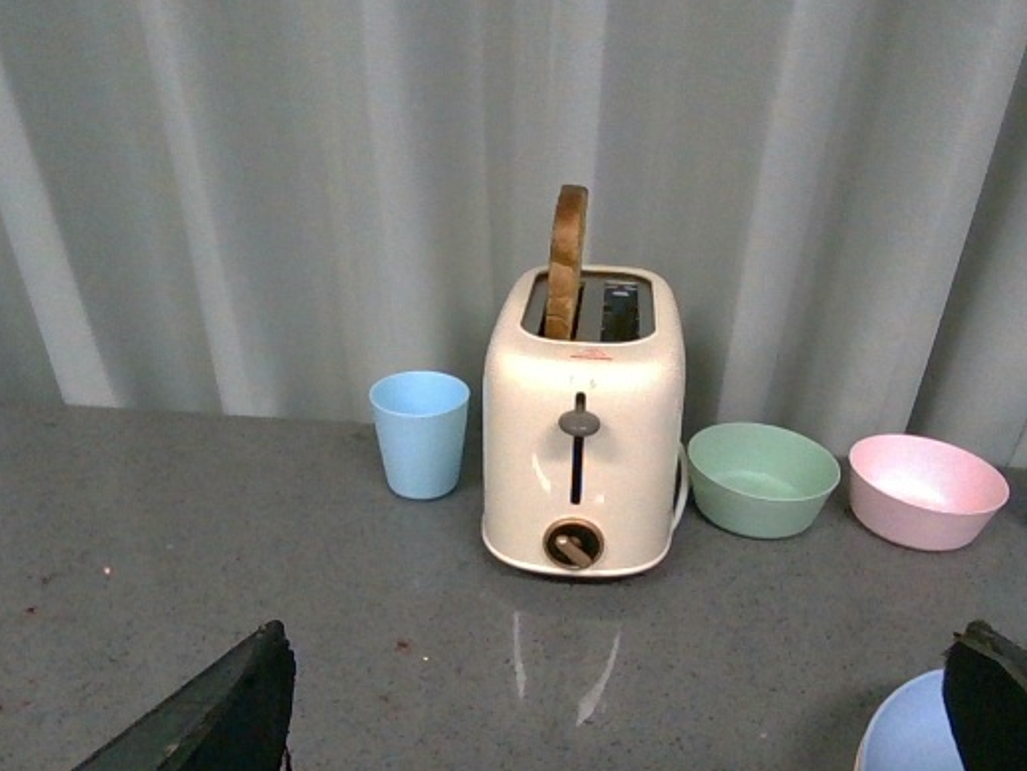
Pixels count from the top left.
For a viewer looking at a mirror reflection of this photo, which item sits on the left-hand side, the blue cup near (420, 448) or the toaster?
The toaster.
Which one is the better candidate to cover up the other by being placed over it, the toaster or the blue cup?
The toaster.
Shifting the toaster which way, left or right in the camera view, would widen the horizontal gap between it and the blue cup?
Right.
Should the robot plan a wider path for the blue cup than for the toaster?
No.
